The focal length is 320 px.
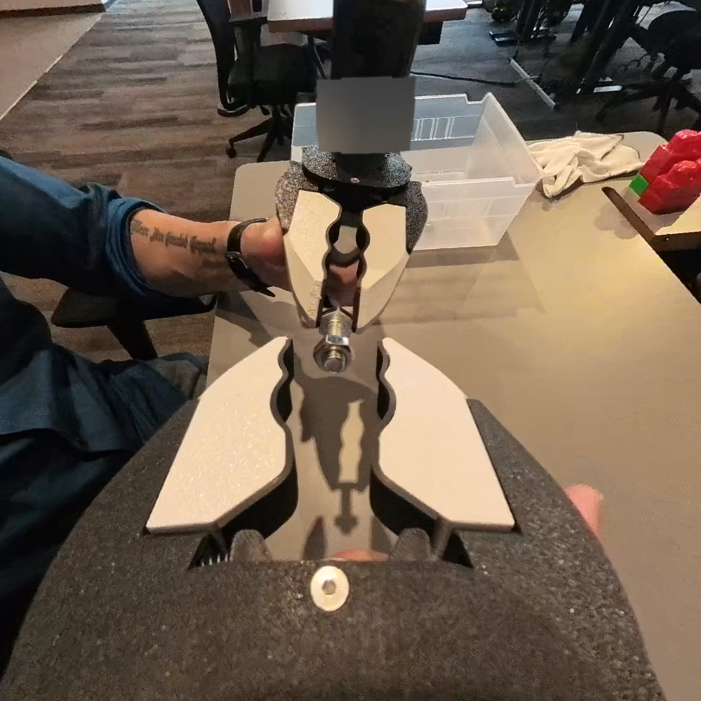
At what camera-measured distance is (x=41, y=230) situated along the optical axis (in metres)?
0.340

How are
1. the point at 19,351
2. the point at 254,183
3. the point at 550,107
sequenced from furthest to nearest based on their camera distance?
the point at 550,107 > the point at 254,183 > the point at 19,351

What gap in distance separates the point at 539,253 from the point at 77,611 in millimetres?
530

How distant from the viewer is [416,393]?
0.096m

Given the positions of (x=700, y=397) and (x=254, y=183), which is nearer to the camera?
(x=700, y=397)

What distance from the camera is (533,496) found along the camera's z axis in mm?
68

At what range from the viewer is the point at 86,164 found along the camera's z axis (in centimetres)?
214.1

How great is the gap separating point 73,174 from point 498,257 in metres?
2.777

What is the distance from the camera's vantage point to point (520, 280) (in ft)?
1.386

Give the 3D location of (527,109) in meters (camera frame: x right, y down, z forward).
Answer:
(1.274, -1.740, 2.440)

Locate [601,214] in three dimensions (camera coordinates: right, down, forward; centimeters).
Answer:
(36.6, -19.8, 49.3)

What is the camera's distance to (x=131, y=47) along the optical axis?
333.4 cm

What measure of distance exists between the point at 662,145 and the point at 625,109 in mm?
2776

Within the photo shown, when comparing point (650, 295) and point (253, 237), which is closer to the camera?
point (253, 237)

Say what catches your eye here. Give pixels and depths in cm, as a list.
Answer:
- nut (332, 358): 13.8 cm
- black wristband (237, 259): 30.1 cm

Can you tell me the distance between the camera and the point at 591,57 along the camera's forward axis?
96.32 inches

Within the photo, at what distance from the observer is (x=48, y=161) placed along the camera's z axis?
215.9 cm

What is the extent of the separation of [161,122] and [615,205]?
3.083 meters
